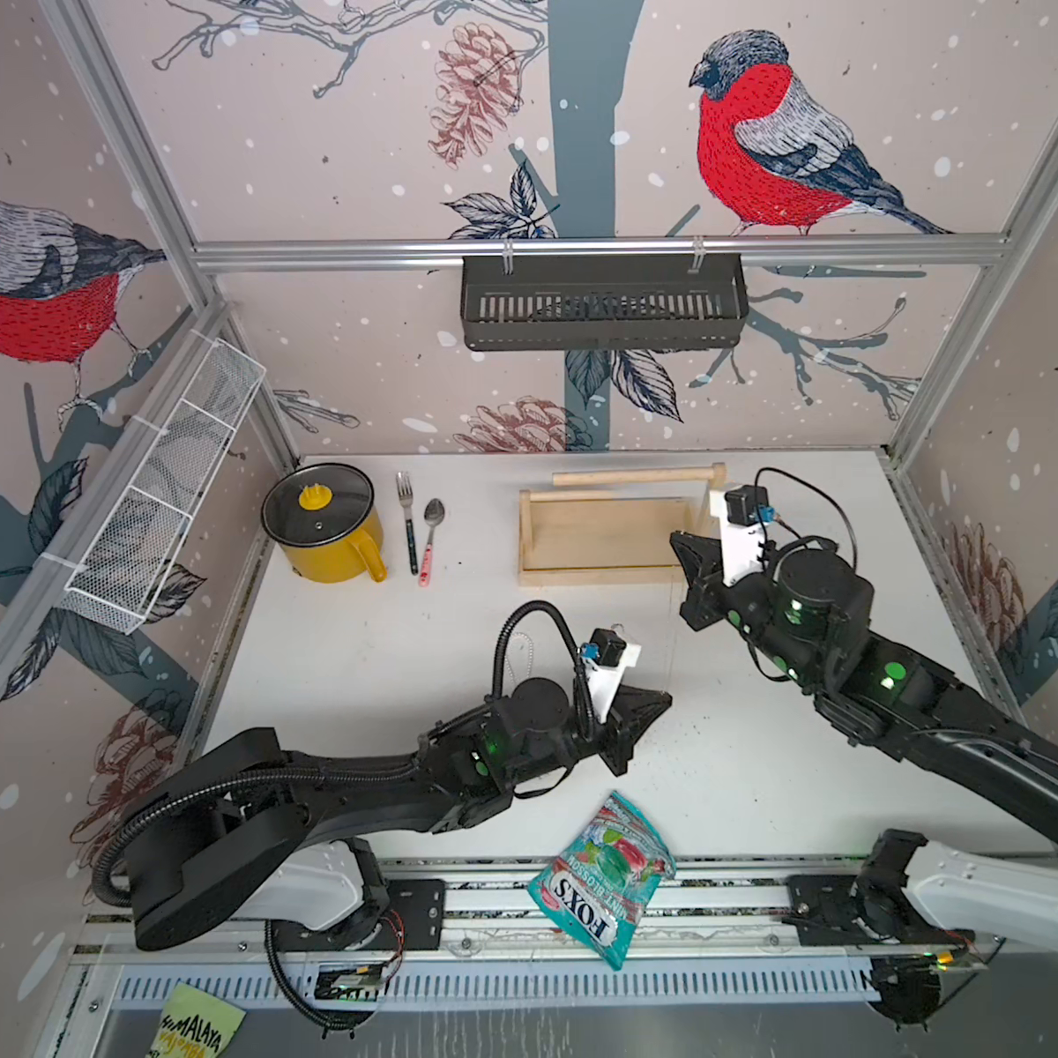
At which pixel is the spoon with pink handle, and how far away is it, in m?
(435, 510), 1.130 m
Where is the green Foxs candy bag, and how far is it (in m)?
(622, 843), 0.761 m
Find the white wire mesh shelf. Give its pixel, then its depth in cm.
(116, 584), 73.3 cm
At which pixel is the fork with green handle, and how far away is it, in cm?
(403, 480), 117.8 cm
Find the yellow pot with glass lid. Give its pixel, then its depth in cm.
(328, 521), 97.6 cm
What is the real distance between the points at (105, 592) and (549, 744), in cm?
52.9
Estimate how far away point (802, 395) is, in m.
1.184
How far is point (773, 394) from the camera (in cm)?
118.1
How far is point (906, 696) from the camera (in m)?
0.505
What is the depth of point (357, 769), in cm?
52.2
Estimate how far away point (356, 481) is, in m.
1.039
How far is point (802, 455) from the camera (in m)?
1.249
